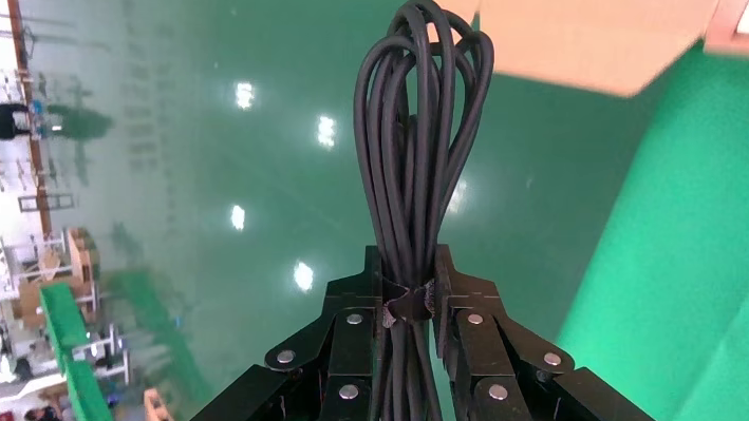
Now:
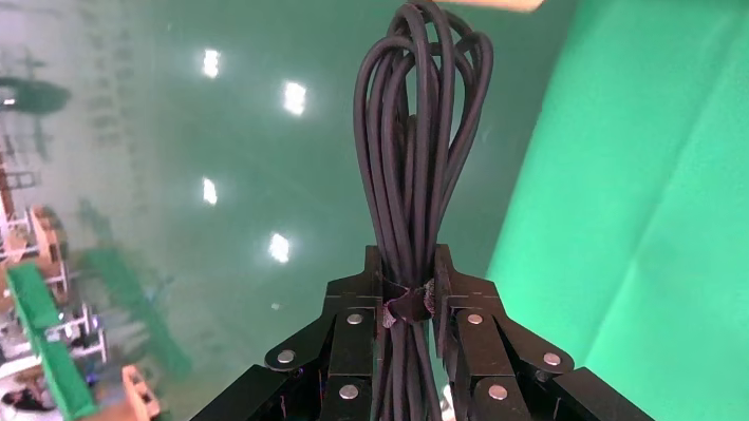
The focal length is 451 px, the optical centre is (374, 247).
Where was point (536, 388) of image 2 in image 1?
on the gripper
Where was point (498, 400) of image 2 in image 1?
on the gripper
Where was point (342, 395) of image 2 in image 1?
on the gripper
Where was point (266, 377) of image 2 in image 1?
on the gripper
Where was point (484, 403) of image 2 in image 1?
on the gripper
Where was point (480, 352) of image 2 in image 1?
on the gripper
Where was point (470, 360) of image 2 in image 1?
on the gripper
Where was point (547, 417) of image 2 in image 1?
on the gripper
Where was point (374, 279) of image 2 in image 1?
on the gripper
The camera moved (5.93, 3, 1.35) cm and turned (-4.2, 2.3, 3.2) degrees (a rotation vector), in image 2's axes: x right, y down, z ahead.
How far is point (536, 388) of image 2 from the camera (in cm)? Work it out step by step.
In image 1: it moves with the camera, so can't triangulate
Estimated depth ≈ 10.5 cm
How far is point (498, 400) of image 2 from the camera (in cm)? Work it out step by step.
In image 1: it moves with the camera, so can't triangulate
Estimated depth ≈ 9.1 cm
